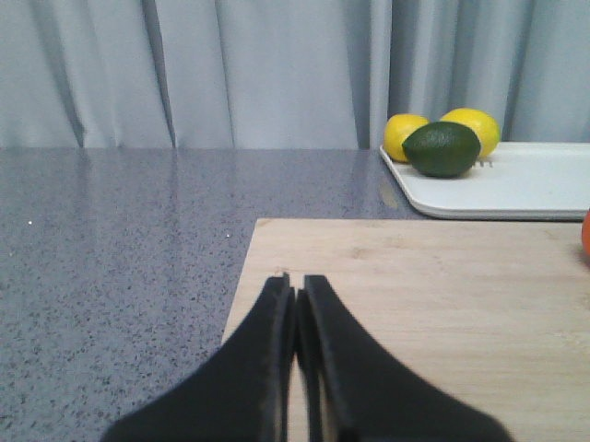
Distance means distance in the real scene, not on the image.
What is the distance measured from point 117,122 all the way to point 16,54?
0.161m

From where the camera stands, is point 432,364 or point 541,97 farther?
point 541,97

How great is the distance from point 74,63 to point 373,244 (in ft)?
1.742

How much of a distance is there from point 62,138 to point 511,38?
0.676m

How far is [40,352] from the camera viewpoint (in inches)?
9.87

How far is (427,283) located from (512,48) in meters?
0.514

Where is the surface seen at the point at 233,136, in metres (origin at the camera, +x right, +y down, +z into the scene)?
(-0.095, -0.097, 0.689)

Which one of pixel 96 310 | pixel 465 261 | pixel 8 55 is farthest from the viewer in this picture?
pixel 8 55

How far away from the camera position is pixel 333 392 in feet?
0.225

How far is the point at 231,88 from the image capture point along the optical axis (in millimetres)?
663

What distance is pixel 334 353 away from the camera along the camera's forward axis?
0.263 ft

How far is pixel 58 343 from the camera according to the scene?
0.845 ft

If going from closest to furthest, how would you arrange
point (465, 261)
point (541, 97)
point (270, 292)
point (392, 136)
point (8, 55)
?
1. point (270, 292)
2. point (465, 261)
3. point (392, 136)
4. point (8, 55)
5. point (541, 97)

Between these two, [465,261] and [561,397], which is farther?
[465,261]

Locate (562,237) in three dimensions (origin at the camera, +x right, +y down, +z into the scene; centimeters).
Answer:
(20.9, 2.9, 35.7)

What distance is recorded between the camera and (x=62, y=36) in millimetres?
632

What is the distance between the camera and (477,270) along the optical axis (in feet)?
1.002

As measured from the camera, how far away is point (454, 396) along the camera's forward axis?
20.0 cm

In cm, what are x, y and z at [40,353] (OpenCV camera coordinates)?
(-14.1, 8.4, 25.1)

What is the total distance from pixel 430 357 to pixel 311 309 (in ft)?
0.475

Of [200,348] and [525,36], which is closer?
[200,348]

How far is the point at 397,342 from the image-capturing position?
234mm

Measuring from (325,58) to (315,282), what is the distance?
574mm
